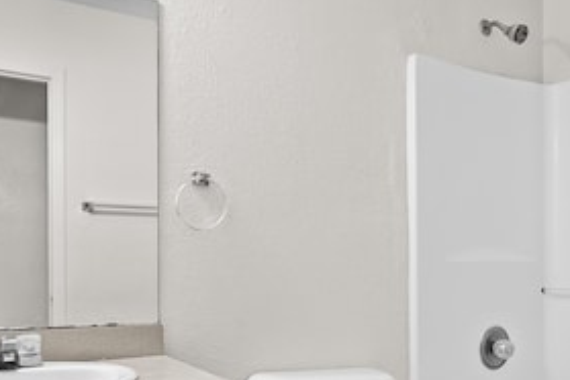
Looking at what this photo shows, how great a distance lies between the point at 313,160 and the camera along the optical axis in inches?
87.9

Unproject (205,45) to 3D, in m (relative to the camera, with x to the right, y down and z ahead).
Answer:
(-0.23, -0.42, 2.10)

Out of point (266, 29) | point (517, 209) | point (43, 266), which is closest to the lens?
point (43, 266)

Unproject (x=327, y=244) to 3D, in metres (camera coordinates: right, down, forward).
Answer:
(0.15, 0.19, 2.22)

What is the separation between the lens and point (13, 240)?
1800 mm

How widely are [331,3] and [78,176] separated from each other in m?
1.04

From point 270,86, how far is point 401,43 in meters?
0.58

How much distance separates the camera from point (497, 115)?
2.60m

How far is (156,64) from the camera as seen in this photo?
2.00 meters

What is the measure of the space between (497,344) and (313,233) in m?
0.85

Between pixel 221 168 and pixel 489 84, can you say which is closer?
pixel 221 168

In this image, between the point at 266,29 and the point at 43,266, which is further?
the point at 266,29

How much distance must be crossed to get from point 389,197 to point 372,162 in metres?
0.14

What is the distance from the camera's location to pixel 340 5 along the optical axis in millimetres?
2355

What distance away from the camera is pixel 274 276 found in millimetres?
2117

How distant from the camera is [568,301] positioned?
2546mm

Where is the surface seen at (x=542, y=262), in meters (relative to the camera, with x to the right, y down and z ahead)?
(1.08, 0.30, 2.66)

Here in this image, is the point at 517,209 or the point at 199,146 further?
the point at 517,209

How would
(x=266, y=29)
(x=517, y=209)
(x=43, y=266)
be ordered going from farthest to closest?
(x=517, y=209) > (x=266, y=29) > (x=43, y=266)

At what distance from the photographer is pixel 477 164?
2.52 meters

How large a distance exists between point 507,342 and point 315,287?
792 millimetres

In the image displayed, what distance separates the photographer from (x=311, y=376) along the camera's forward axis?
1966 mm

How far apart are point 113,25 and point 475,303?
1564 millimetres
